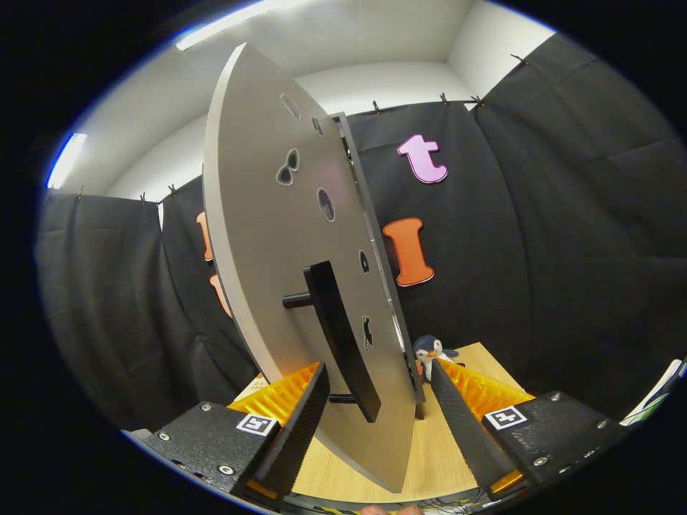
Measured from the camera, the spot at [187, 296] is 107.8 cm away.
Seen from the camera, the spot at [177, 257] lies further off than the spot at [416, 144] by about 21.6 cm.
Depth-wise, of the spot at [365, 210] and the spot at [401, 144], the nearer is the spot at [365, 210].
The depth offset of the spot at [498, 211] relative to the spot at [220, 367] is -25.2 cm.
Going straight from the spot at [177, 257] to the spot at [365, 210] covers 118.5 cm.
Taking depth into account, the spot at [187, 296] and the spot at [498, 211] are 161.6 cm apart.
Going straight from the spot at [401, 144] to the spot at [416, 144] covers 6.6 cm.
